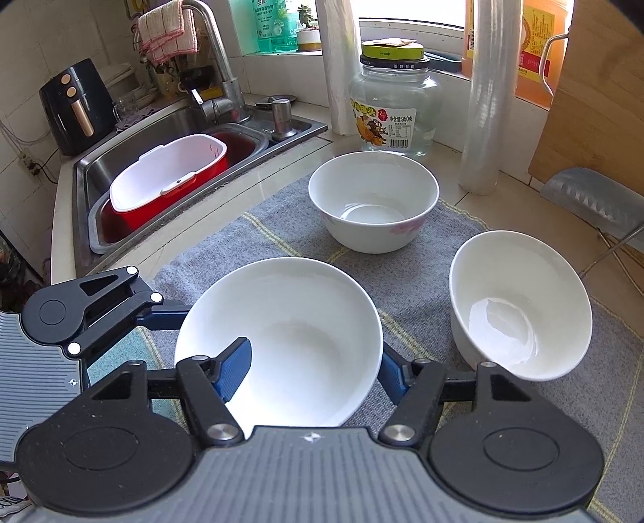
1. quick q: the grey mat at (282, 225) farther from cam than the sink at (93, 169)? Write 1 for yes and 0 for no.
0
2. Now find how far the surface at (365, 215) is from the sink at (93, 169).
78.0cm
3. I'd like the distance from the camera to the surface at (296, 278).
16.4cm
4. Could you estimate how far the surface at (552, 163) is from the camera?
19.7cm
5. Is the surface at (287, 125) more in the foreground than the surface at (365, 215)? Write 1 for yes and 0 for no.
0
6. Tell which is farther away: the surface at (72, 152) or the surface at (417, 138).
the surface at (72, 152)
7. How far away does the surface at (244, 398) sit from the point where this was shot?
14.4cm
